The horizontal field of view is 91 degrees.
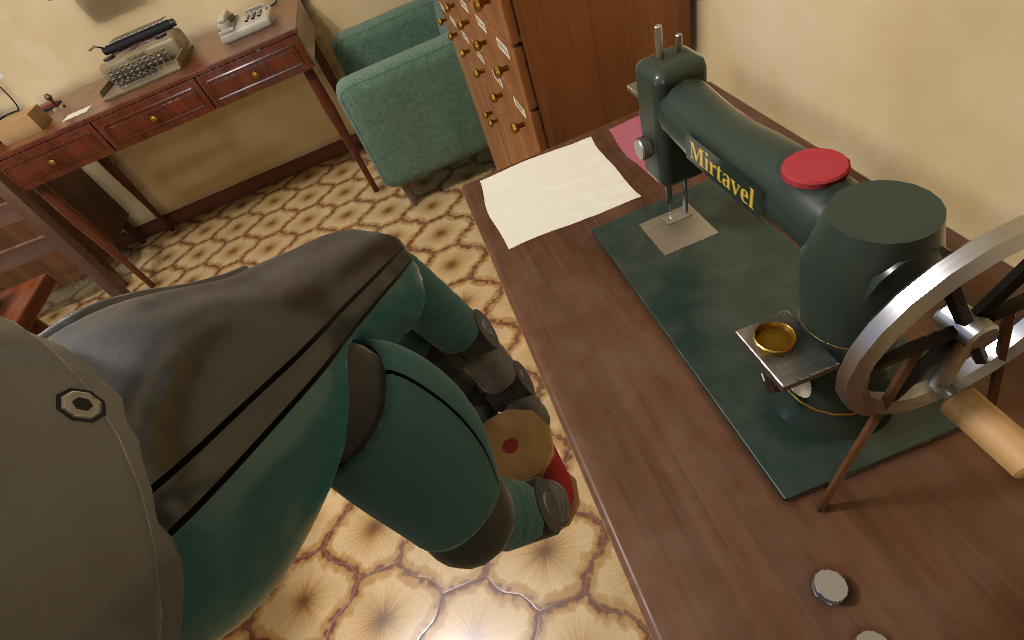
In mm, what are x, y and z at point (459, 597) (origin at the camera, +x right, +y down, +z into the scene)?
(-121, 641, 1168)

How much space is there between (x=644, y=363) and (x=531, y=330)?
0.140 m

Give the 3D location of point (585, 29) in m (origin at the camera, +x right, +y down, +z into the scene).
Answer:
(0.124, -0.490, 0.853)

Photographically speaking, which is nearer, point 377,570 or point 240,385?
point 240,385

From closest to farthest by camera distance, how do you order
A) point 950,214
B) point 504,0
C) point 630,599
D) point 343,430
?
point 343,430
point 950,214
point 504,0
point 630,599

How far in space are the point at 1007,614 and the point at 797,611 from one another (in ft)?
0.405

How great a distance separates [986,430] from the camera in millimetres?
289

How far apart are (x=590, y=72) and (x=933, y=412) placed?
2.439ft

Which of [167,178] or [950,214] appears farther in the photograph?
[167,178]

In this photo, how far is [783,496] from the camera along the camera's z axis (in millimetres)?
403

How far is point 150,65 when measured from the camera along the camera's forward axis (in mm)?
2025

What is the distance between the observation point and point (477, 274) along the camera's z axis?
189.3cm

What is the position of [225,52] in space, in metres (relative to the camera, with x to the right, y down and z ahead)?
(-1.130, -1.055, 1.993)

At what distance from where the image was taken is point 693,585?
38.6 cm

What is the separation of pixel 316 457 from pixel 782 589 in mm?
414

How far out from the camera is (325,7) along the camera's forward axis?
2439 millimetres

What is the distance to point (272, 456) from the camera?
62 mm

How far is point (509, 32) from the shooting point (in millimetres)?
826

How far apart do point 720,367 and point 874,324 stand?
0.789ft

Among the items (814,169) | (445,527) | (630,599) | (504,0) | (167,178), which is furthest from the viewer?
(167,178)

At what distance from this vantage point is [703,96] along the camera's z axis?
450 mm

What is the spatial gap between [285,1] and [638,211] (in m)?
2.431

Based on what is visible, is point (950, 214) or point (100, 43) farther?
point (100, 43)
